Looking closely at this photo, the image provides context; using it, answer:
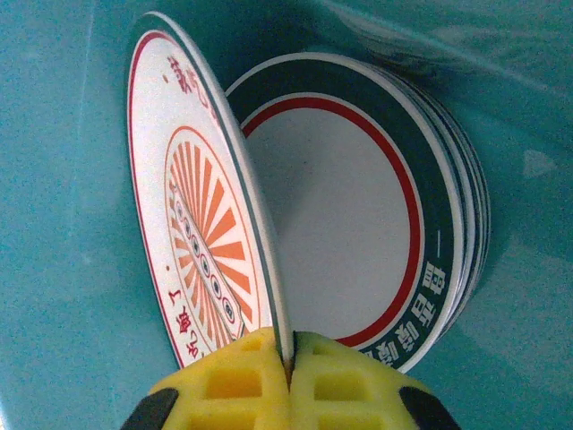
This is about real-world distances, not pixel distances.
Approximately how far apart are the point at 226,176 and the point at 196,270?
0.236 ft

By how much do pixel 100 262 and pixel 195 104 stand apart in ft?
0.519

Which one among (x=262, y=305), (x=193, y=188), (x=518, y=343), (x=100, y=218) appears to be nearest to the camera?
(x=262, y=305)

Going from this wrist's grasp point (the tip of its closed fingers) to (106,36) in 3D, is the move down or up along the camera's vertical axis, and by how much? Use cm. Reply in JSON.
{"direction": "up", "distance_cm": 12.9}

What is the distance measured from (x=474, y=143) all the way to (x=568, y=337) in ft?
0.335

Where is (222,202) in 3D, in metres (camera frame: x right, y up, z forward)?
(-0.022, 0.005, 0.130)

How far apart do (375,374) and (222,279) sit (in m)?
0.094

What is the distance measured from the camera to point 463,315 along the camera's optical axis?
0.195 m

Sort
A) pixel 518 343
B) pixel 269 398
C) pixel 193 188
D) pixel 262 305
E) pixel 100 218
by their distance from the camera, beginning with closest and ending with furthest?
pixel 269 398
pixel 262 305
pixel 193 188
pixel 518 343
pixel 100 218

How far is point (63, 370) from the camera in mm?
177

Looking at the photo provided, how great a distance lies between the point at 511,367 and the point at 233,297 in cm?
15.2

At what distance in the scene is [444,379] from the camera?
20.5cm

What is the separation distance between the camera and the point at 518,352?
17.9 cm

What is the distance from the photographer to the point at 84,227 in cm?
22.8

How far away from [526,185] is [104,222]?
0.813 feet

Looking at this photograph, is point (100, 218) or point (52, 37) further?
point (100, 218)

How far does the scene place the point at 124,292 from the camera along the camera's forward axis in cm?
22.8

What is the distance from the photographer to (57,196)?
21.3 cm

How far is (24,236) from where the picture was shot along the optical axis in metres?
0.206

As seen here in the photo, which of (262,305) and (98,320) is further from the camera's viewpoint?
(98,320)

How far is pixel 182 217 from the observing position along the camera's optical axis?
0.559 ft

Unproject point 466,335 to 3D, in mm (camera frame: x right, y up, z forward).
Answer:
(103, -67, 195)

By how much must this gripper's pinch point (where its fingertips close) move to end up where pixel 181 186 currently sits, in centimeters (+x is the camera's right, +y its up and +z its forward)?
(-4.7, 4.8, 6.7)

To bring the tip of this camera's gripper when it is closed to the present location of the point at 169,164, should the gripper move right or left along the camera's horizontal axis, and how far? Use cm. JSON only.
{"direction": "left", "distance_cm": 5.4}

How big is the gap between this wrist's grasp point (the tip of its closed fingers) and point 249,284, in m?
0.041

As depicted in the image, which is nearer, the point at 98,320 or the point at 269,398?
the point at 269,398

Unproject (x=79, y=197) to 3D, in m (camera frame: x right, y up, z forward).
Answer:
(-0.129, 0.012, 0.221)
